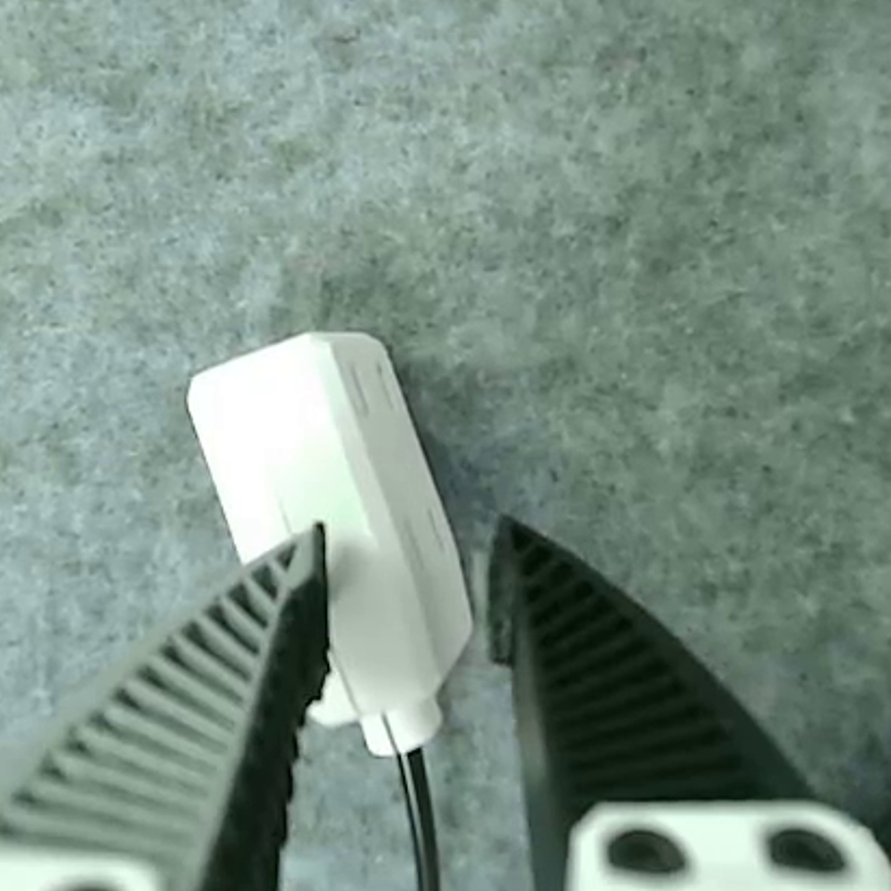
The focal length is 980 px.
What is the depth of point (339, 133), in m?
0.152
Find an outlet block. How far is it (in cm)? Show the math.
Position in the image: (330, 493)
Edges: (274, 346), (418, 746)
Size in pixels = √((418 − 274)² + (746 − 346)²) = 425 px
Physical size ≈ 5.7 cm
Depth = focal length × physical size / size in pixels = 980 × 5.7 / 425 = 13.1 cm
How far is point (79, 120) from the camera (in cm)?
15.5
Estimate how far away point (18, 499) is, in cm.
15.4
